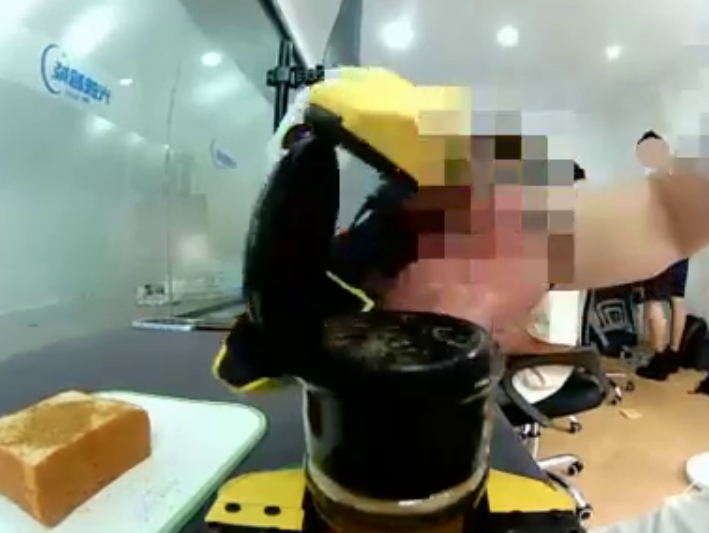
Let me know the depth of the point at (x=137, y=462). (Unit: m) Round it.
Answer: 0.20 m
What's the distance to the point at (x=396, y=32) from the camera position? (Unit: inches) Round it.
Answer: 86 in
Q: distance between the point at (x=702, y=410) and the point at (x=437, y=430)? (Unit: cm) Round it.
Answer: 250 cm
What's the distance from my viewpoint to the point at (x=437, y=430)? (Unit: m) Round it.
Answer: 0.06 m
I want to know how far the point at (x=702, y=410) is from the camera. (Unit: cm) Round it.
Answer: 147 cm
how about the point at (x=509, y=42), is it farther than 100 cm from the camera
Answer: yep
